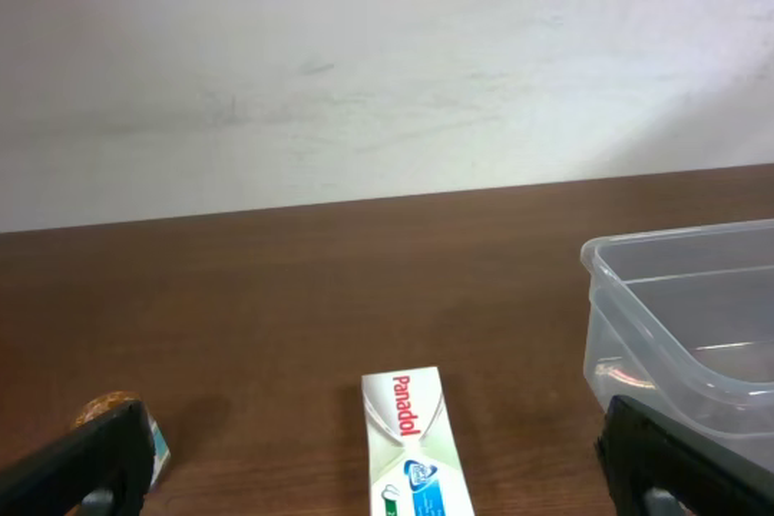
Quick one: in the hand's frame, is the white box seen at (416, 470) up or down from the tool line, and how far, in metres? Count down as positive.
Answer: 0.132
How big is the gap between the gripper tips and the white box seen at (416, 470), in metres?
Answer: 0.164
